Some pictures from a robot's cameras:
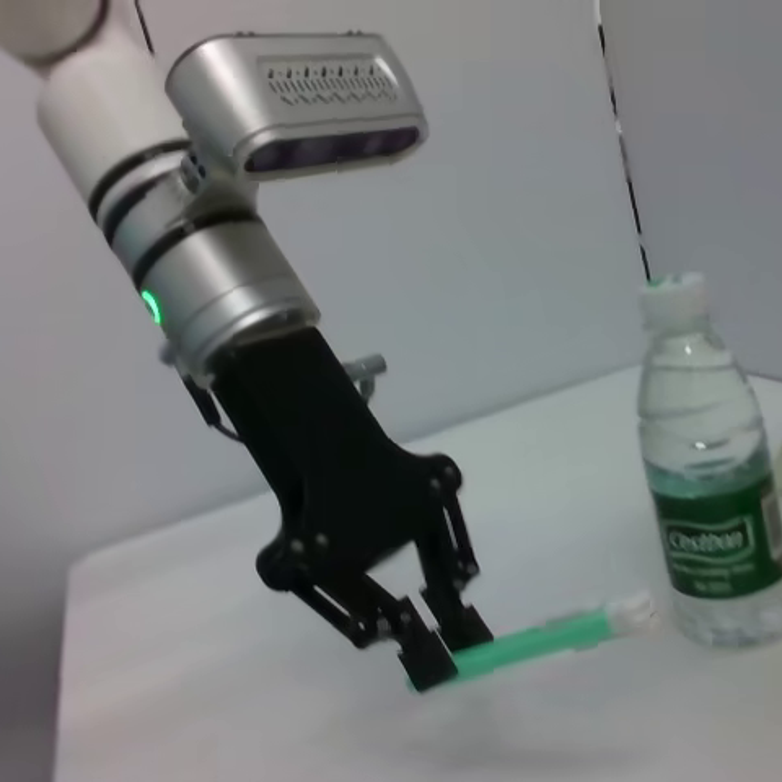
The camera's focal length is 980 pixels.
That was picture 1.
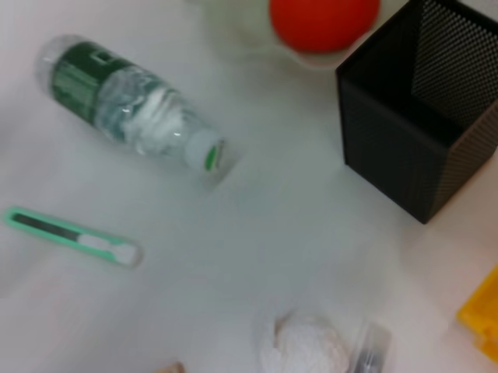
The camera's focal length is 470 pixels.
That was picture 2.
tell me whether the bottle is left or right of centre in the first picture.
right
